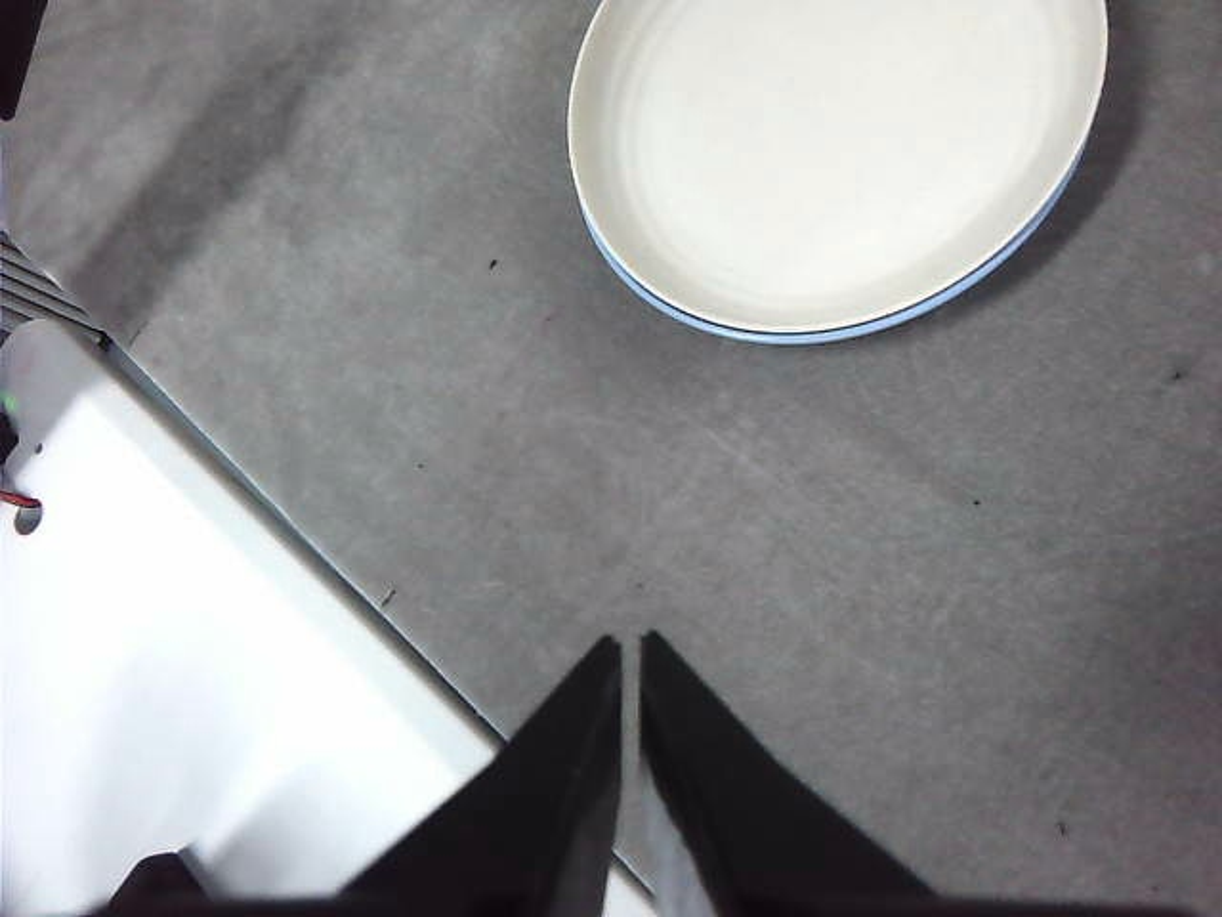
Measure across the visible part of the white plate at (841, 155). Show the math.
True size ≈ 19.0 cm
Edges: (571, 172), (1074, 172)
Apparent size = 1074 - 571 = 503 px
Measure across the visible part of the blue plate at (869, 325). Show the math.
True size ≈ 19.0 cm
Edges: (571, 172), (1074, 172)
Apparent size = 1074 - 571 = 503 px
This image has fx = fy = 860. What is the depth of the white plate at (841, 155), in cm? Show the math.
Depth = focal length · true size / apparent size = 860 · 19.0 / 503 = 32.5 cm
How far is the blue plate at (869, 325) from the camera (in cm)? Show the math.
Depth = focal length · true size / apparent size = 860 · 19.0 / 503 = 32.5 cm
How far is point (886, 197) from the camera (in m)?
0.336
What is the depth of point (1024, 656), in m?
0.288
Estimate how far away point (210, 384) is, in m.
0.436
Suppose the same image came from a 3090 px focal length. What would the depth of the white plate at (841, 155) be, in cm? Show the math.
Depth = focal length · true size / apparent size = 3090 · 19.0 / 503 = 116.7 cm
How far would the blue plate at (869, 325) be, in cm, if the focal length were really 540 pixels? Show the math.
Depth = focal length · true size / apparent size = 540 · 19.0 / 503 = 20.4 cm
